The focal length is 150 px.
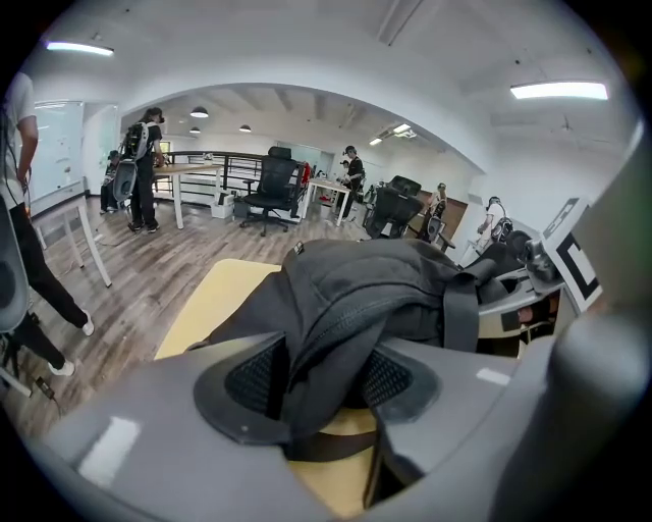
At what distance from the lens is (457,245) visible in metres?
2.940

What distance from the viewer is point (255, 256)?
1.514m

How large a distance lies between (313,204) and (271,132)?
3284mm

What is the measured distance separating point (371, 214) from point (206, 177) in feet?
9.357

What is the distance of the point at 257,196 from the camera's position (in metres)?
1.916

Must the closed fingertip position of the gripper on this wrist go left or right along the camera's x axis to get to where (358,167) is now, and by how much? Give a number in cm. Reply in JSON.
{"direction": "right", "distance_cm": 74.6}

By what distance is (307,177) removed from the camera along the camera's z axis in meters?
2.688

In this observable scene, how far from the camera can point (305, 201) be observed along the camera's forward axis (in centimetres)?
281.1

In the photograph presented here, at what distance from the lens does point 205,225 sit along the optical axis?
1.773m

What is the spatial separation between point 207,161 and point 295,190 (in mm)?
1444

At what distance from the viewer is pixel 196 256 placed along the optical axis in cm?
126.1

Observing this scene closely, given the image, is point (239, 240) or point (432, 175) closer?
point (239, 240)

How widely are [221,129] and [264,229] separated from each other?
5709 mm

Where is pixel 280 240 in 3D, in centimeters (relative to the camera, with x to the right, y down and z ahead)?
(-53.4, -22.9, 193.4)

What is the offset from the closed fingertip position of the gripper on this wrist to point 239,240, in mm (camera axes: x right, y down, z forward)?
(-988, -265, 1591)

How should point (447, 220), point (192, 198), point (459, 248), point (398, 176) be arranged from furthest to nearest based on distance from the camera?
point (447, 220) > point (459, 248) > point (192, 198) > point (398, 176)

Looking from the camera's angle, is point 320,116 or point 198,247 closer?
point 198,247

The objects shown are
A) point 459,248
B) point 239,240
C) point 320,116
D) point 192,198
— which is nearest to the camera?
point 239,240

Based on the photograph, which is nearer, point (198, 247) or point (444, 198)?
point (198, 247)

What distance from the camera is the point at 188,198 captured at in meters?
2.233

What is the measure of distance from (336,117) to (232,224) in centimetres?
533.4

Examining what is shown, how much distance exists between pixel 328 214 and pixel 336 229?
0.729 metres

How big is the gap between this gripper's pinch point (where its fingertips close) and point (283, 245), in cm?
180.8

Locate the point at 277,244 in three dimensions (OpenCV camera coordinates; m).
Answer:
(-0.544, -0.167, 1.832)

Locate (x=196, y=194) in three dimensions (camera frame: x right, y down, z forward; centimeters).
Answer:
(-228.8, -115.9, 221.3)

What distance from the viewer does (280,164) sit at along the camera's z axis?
1.936 meters
